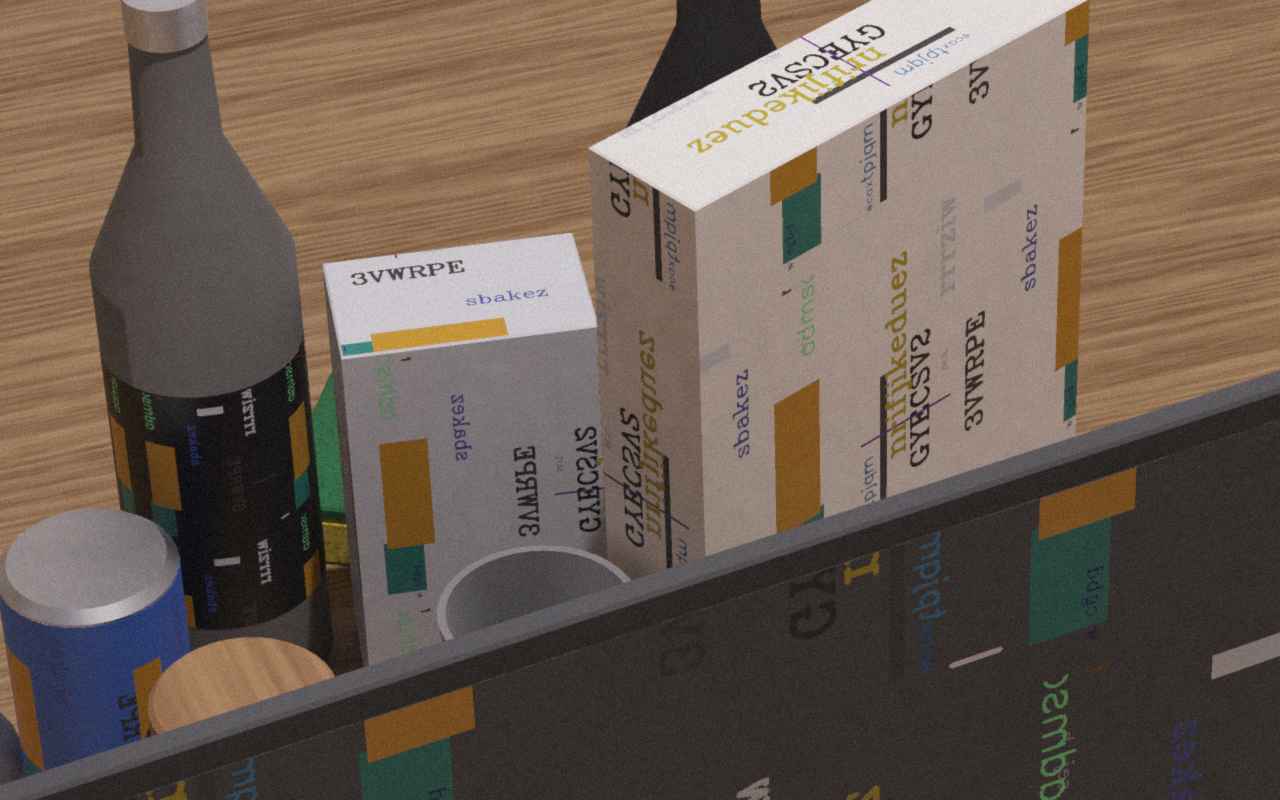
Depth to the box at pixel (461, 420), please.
Maybe 162 cm.

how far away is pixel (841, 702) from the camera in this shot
I'd say 108 cm.

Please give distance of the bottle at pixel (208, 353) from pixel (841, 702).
Just about 57 cm.

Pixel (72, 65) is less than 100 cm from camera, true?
Nope.

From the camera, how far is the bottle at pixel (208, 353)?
It's 160 cm away.

